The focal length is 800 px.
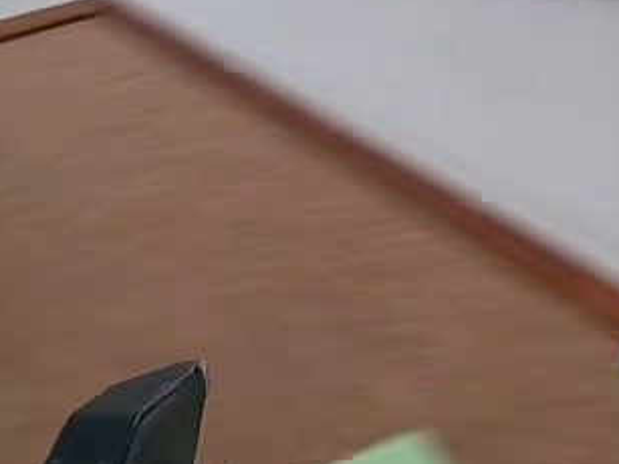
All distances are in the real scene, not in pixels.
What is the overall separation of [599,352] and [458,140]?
4.86 inches

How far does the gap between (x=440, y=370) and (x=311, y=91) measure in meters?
0.17

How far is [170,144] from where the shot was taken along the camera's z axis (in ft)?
0.97

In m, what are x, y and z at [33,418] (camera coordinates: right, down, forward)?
(-0.067, 0.045, 0.191)

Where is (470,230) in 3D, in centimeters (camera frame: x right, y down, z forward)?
(5.2, 0.0, 25.5)

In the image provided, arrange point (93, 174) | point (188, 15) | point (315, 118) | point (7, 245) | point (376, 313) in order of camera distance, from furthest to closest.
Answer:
point (188, 15)
point (315, 118)
point (93, 174)
point (7, 245)
point (376, 313)

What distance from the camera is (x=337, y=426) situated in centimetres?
19.1

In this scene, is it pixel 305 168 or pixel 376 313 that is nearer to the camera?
pixel 376 313

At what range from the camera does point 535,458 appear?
7.24 inches

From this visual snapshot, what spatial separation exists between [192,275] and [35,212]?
0.204 ft

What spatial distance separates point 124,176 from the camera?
278mm

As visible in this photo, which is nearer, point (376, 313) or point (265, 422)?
point (265, 422)

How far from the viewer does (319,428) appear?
7.50 inches

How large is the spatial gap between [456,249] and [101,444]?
18.8 cm

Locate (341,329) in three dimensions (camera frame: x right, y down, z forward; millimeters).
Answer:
(9, 27, 219)

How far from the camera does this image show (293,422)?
0.630 ft

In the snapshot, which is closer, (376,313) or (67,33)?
(376,313)

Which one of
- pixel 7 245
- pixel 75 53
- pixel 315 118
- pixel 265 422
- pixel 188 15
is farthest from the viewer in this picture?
pixel 188 15

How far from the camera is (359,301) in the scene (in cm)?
22.8

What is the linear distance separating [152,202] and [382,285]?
8.4 cm

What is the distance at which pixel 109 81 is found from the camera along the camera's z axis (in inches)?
13.17

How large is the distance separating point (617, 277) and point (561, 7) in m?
0.23

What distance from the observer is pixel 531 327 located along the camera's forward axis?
8.70 inches
